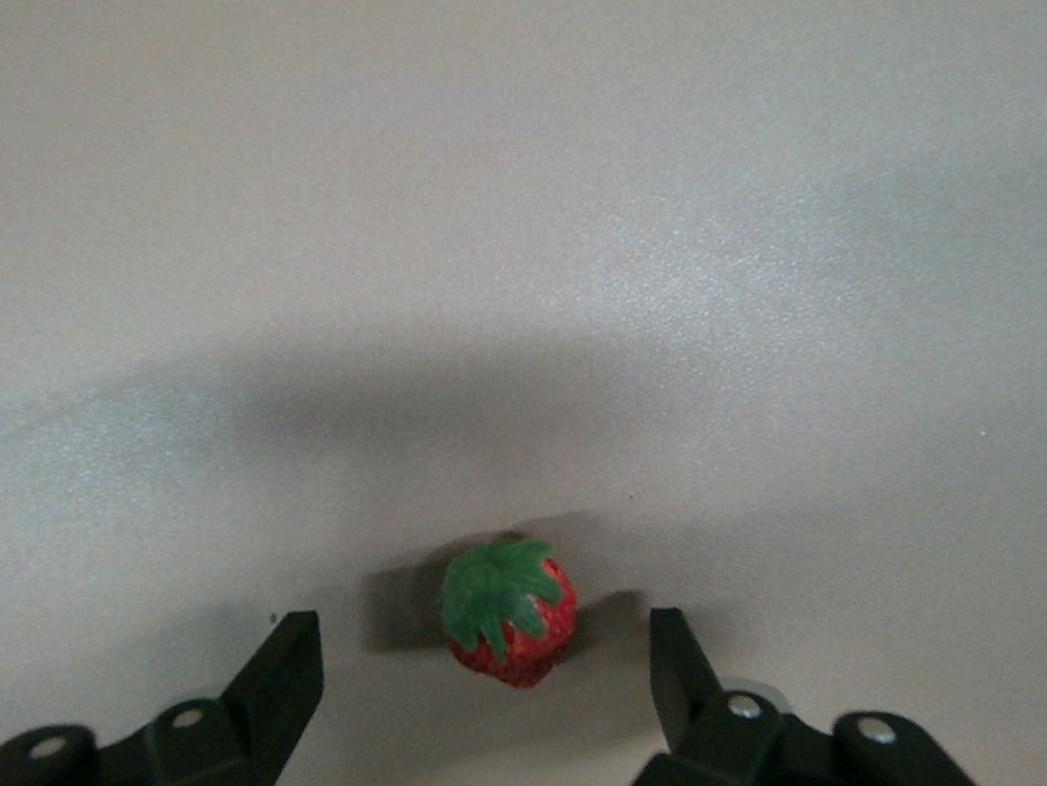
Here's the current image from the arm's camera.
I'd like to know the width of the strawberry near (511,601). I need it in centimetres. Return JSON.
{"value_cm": 3.0}
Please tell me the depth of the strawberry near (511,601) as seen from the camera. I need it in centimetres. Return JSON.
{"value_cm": 14.2}
